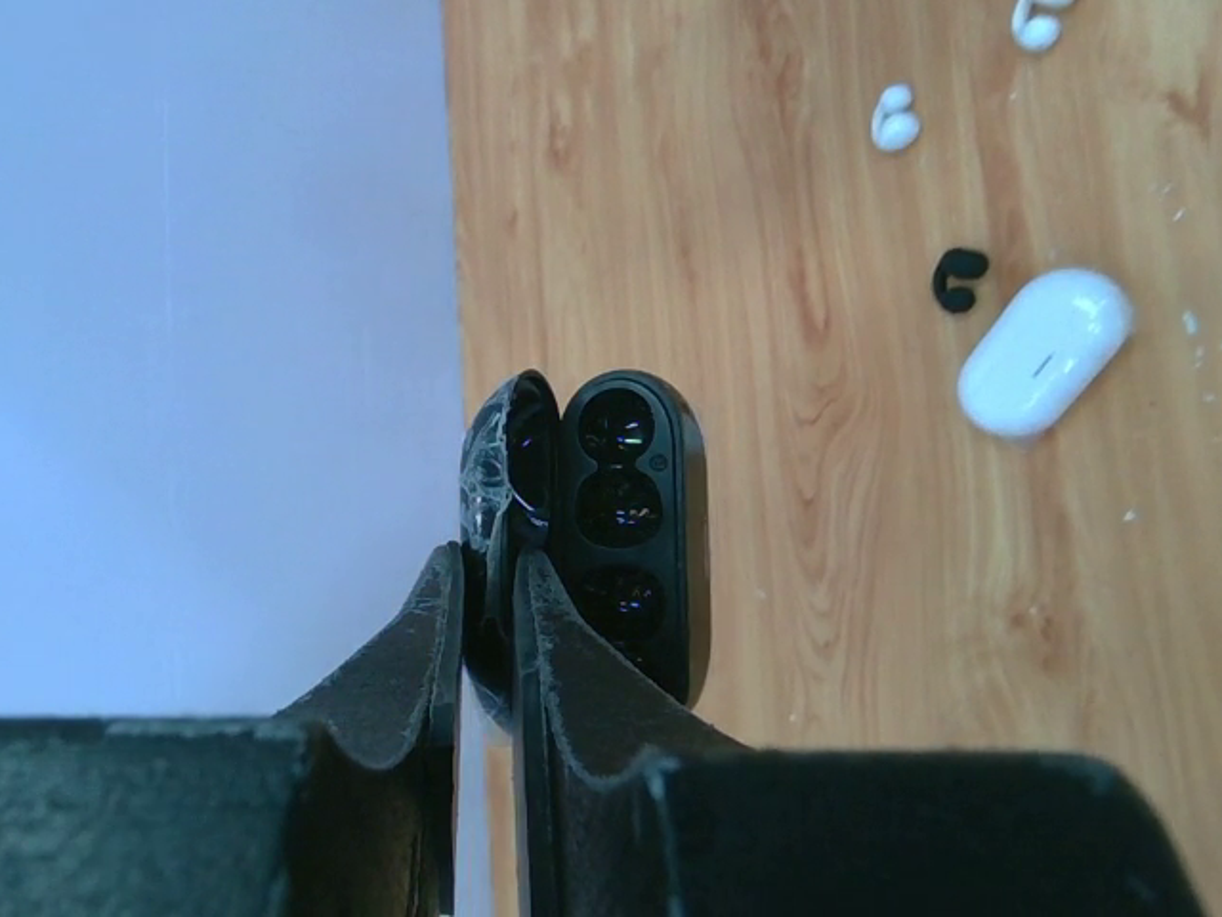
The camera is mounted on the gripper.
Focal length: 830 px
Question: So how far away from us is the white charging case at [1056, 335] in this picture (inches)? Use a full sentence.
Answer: Relative to the camera, the white charging case at [1056, 335] sits at a depth of 11.7 in.

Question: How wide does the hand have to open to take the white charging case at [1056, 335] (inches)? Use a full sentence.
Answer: The white charging case at [1056, 335] is approximately 1.5 in in width.

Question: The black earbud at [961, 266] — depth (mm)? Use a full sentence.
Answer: Seen from the camera, the black earbud at [961, 266] lies at a depth of 342 mm.

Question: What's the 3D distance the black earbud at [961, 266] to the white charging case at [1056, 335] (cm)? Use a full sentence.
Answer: The Euclidean distance from the black earbud at [961, 266] to the white charging case at [1056, 335] measures 5.8 cm.

